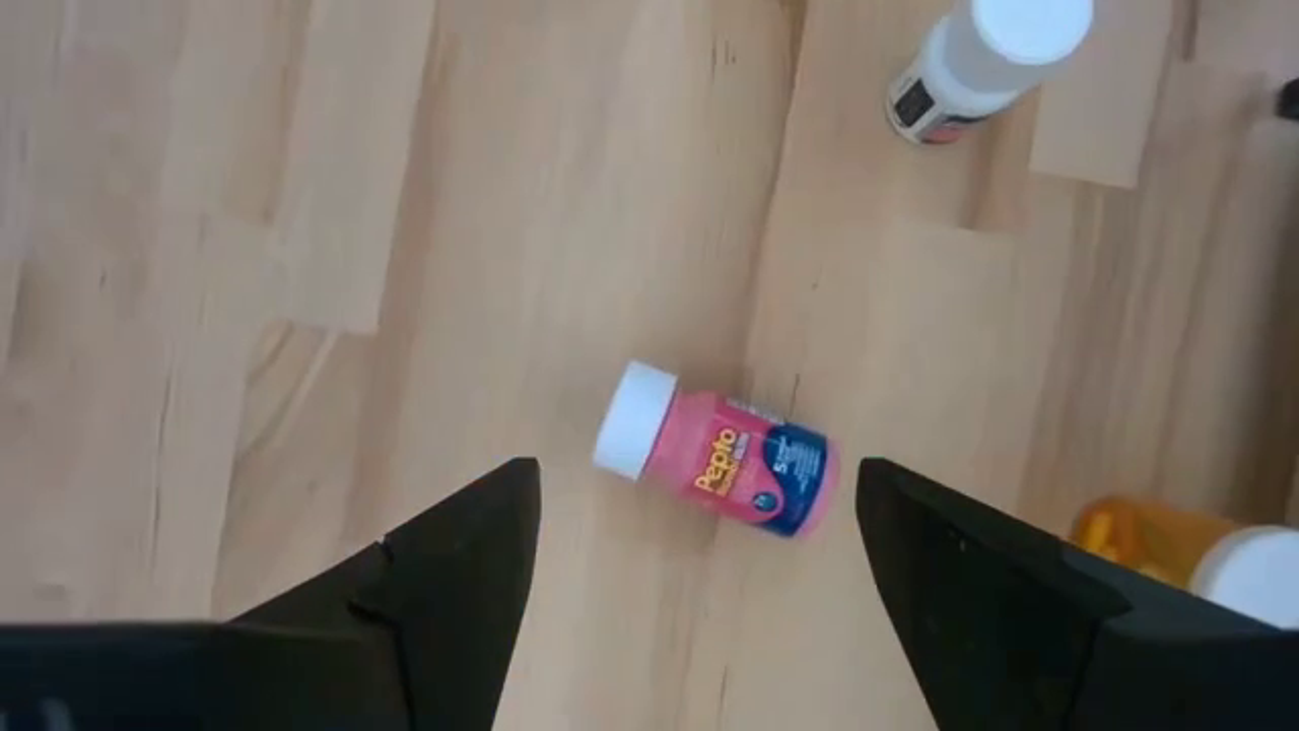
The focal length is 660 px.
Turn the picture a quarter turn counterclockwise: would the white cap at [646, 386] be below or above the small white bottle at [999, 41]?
Below.
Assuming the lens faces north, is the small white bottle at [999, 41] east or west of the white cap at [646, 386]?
East.
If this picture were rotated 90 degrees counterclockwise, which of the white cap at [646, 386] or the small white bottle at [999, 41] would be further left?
The small white bottle.
